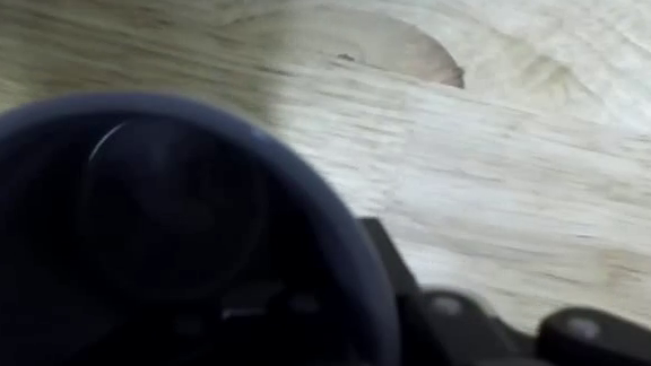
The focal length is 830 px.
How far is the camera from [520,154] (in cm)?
27.4

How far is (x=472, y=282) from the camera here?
283 mm

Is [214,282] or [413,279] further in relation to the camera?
[214,282]

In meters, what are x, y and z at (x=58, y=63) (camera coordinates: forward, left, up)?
(0.245, 0.082, 0.037)

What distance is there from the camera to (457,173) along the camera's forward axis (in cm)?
27.2

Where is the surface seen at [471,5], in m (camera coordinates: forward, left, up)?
(0.259, -0.043, 0.054)

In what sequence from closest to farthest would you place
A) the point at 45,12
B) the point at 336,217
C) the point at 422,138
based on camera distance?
1. the point at 336,217
2. the point at 45,12
3. the point at 422,138

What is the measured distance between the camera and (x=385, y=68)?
26.0 centimetres

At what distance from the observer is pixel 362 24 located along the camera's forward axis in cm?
25.6

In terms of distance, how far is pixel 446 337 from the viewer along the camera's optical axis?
125mm

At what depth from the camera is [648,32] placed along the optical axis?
270mm

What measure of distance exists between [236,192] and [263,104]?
0.030 metres

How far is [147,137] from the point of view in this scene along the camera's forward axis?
23.9cm

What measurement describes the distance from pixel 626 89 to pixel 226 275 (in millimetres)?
135

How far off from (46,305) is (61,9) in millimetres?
92

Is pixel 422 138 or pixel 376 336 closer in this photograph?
pixel 376 336

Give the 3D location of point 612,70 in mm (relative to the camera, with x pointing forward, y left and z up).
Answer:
(271, -85, 34)

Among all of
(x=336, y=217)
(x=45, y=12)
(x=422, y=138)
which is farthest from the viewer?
(x=422, y=138)

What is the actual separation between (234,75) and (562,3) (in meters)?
0.100

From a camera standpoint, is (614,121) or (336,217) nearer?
(336,217)

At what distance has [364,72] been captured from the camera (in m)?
0.260

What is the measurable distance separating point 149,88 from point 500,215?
11.9 cm

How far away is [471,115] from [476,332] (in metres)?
0.150
